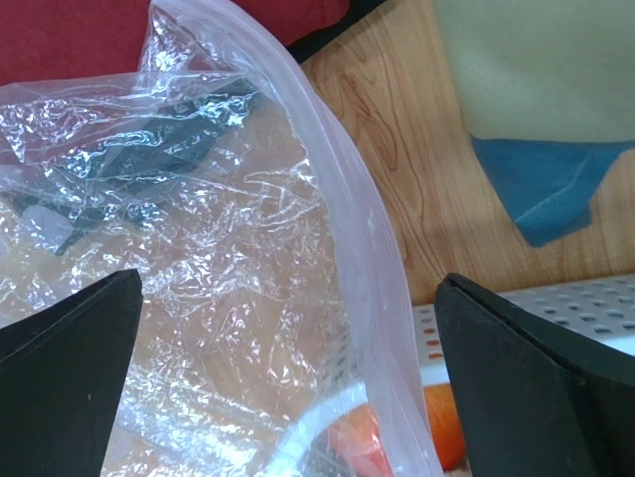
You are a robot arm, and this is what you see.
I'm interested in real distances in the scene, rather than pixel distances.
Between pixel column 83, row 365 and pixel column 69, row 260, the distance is 16 cm.
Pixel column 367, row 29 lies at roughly 23 cm from the camera.
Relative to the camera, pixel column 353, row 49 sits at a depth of 24 cm.
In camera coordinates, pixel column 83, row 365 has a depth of 11 cm.
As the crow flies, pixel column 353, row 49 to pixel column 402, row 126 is 4 cm.
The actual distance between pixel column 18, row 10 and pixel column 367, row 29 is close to 14 cm.
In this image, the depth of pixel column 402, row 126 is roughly 25 cm.
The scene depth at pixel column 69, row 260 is 25 cm.
